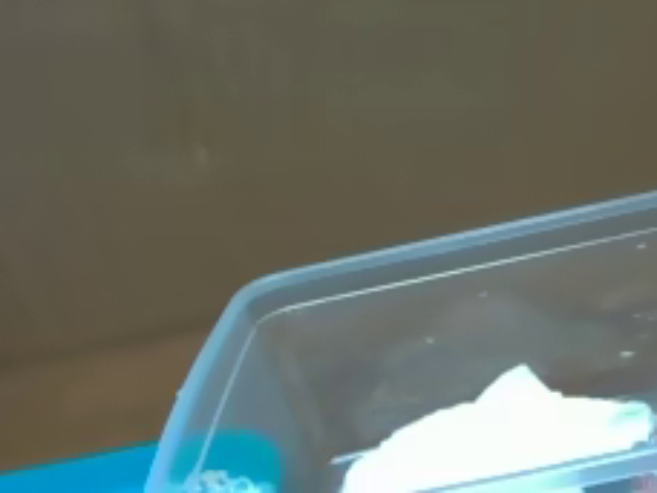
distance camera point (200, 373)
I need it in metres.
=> about 0.363 m
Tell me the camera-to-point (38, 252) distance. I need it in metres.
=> about 0.664 m
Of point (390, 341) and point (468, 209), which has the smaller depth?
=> point (390, 341)
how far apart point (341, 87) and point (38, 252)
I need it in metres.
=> about 0.233 m
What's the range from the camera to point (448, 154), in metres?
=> about 0.601 m
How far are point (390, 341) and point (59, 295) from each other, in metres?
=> about 0.313 m
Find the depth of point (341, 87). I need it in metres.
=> about 0.592 m
